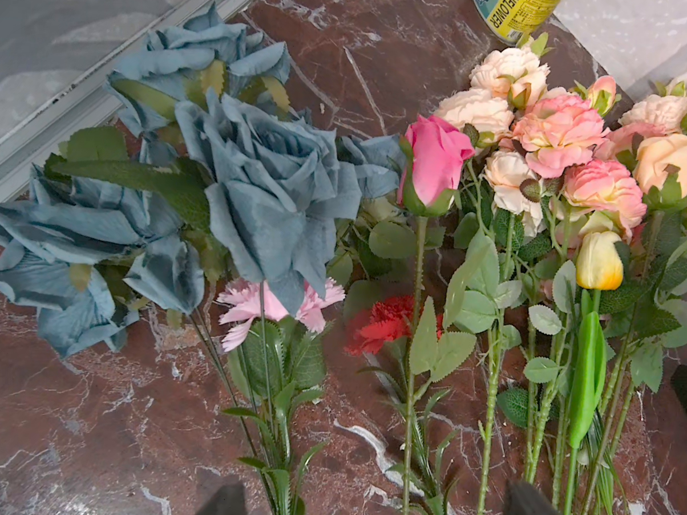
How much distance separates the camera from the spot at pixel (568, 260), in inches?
11.5 inches
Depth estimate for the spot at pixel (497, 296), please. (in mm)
307 millimeters
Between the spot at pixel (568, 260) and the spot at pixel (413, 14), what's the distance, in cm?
26.8 centimeters
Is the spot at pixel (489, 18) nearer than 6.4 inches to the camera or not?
No
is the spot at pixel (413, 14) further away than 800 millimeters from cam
No
